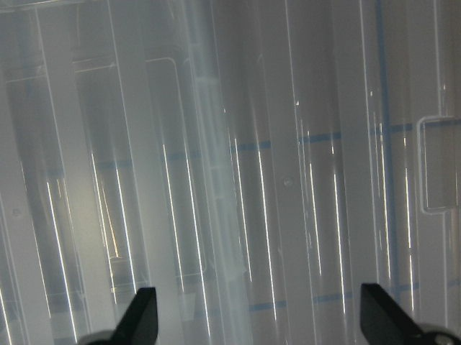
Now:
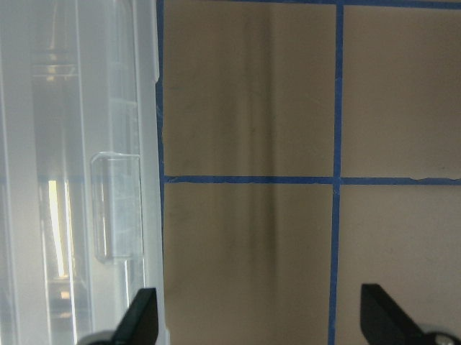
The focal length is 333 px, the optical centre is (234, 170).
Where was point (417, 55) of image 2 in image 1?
out of view
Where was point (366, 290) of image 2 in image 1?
on the gripper
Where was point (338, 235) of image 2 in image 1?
[393, 181]
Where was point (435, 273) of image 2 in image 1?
out of view
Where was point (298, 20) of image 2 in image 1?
out of view
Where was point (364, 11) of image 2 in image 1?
out of view
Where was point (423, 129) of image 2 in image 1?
out of view
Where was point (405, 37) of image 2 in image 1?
out of view
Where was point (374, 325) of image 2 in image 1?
on the gripper
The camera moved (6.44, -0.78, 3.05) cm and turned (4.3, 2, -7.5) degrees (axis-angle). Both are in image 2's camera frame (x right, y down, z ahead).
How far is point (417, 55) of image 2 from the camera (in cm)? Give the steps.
Same point in image 1: out of view, so can't triangulate
Depth by eye ≈ 44.9 cm
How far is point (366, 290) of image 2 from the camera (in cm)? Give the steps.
Same point in image 1: it moves with the camera, so can't triangulate
Depth by eye ≈ 14.0 cm
